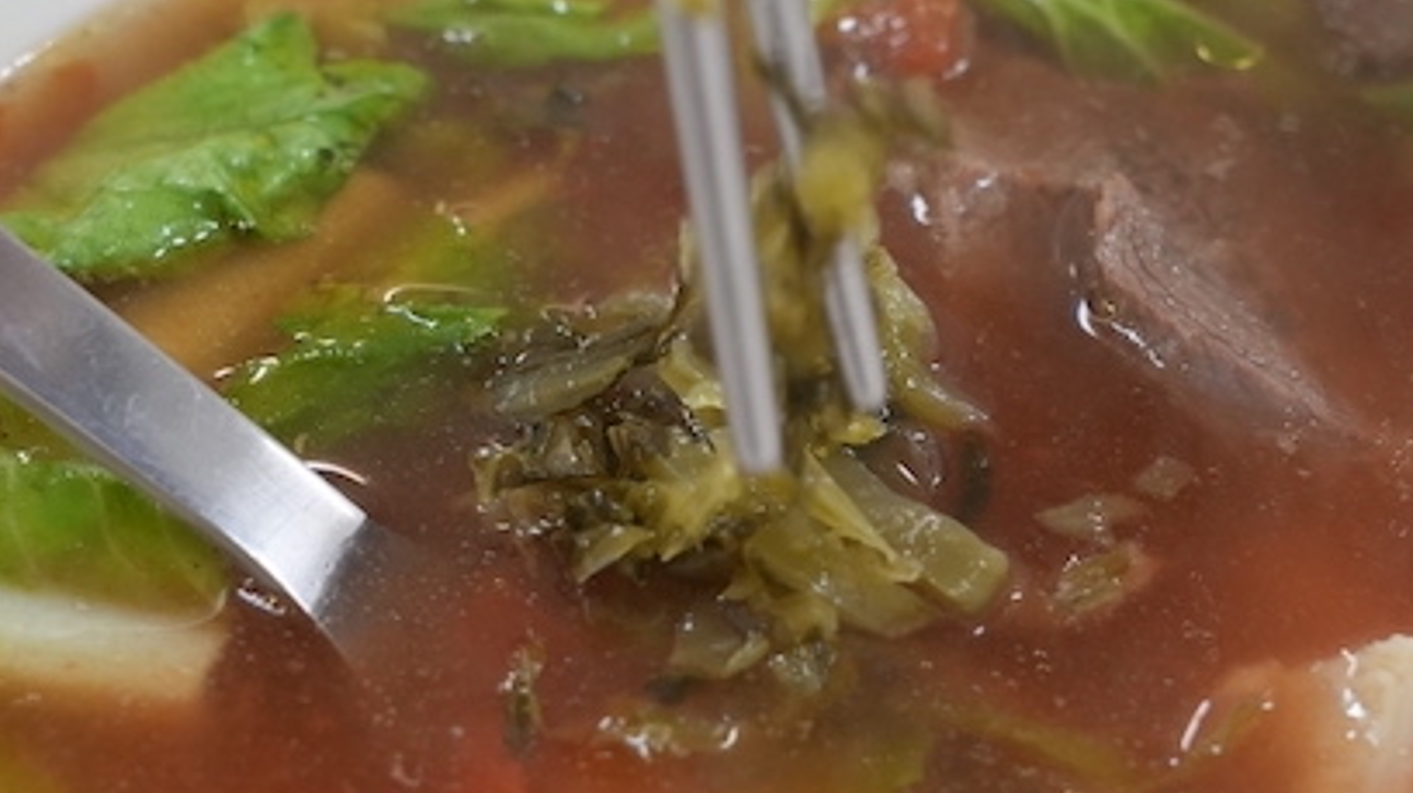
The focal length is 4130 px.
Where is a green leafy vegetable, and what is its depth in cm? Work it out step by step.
Location: (212, 154)
Endpoints: (25, 240), (417, 70)
Apparent size = √((417 − 25)² + (240 − 70)²) = 427 px
Actual size ≈ 3.7 cm
Distance from the camera = focal length × actual size / apparent size = 4130 × 3.7 / 427 = 35.8 cm
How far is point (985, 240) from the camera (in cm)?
36.2
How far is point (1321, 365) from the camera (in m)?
0.352
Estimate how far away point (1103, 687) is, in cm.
32.5
